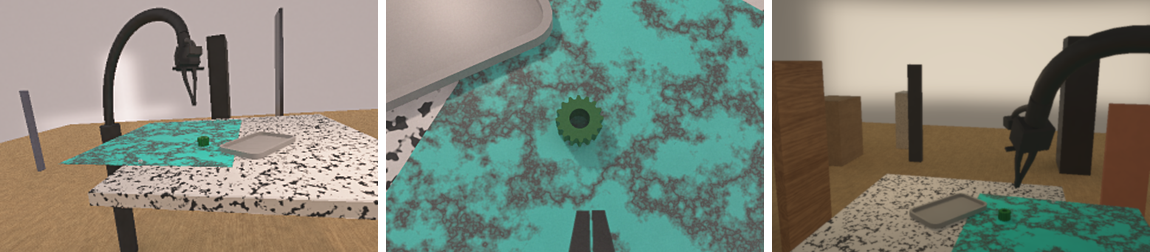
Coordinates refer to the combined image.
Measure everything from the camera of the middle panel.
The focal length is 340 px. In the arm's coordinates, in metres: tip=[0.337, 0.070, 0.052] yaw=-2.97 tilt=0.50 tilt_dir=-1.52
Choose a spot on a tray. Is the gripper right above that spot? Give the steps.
Tray: pixel (421, 18)
Going straight down, the gripper lands at: (580, 208)
Error right in the picture ≈ -0.114 m
Error up in the picture ≈ 0.140 m
Picture right, in the arm's axes = (cos(yaw), sin(yaw)) = (cos(-2.97), sin(-2.97)) = (-0.985, -0.171)
Picture up, in the arm's axes = (-sin(yaw), cos(yaw)) = (0.171, -0.985)
Move = error right × picture right + error up × picture up = -0.114 × (-0.985, -0.171) + 0.140 × (0.171, -0.985) = (0.136, -0.118) m
New position = tip + move = (0.337, 0.070) + (0.136, -0.118) = (0.473, -0.048) m
Distance to move = √(0.136² + (-0.118)²) = 0.180 m
Lined up (within 0.02 m)? 0.180 ≥ 0.02, so no
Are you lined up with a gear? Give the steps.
Gear: pixel (583, 111)
Going straight down, the gripper lands at: (580, 208)
Error right in the picture ≈ 0.002 m
Error up in the picture ≈ 0.067 m
Picture right, in the arm's axes = (cos(yaw), sin(yaw)) = (cos(-2.97), sin(-2.97)) = (-0.985, -0.171)
Picture up, in the arm's axes = (-sin(yaw), cos(yaw)) = (0.171, -0.985)
Move = error right × picture right + error up × picture up = 0.002 × (-0.985, -0.171) + 0.067 × (0.171, -0.985) = (0.009, -0.066) m
New position = tip + move = (0.337, 0.070) + (0.009, -0.066) = (0.346, 0.004) m
Distance to move = √(0.009² + (-0.066)²) = 0.067 m
Lined up (within 0.02 m)? 0.067 ≥ 0.02, so no
